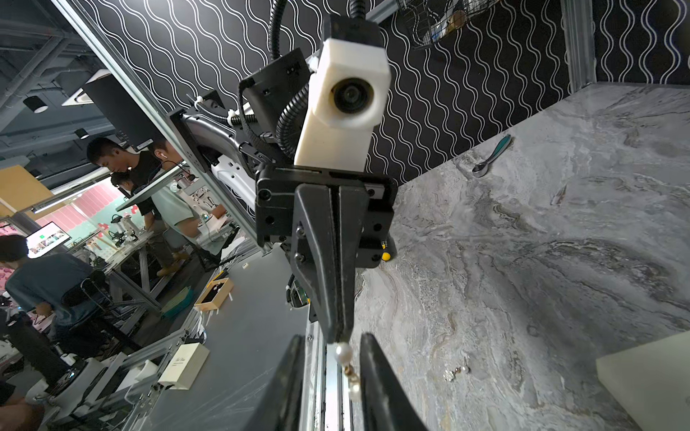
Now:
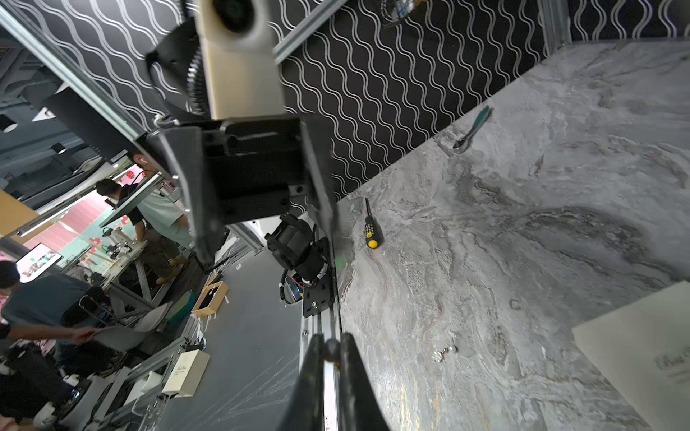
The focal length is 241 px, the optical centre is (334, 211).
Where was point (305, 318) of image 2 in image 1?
[311, 323]
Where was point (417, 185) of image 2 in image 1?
[433, 204]
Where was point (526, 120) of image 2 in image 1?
[548, 152]
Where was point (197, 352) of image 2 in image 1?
[197, 346]
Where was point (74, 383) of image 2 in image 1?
[71, 362]
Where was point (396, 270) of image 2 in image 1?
[408, 284]
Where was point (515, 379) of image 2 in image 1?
[532, 406]
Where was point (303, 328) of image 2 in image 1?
[308, 333]
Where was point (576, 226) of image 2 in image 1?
[600, 258]
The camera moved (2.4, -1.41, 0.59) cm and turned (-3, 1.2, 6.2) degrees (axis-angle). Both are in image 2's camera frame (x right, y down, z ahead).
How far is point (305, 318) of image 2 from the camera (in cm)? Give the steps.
In image 1: (311, 323)
Lens distortion: small, but non-square pixels can throw off triangulation
Depth by eye ≈ 49.7 cm
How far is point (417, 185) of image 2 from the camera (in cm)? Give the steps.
In image 1: (433, 204)
Lens distortion: small
Corrected for the turn = (433, 204) rotated by (3, -1.2, -6.2) degrees = (426, 181)
Disparity in x = 426 - 417 = 9 px, too small to triangulate
Depth by eye ≈ 57.3 cm
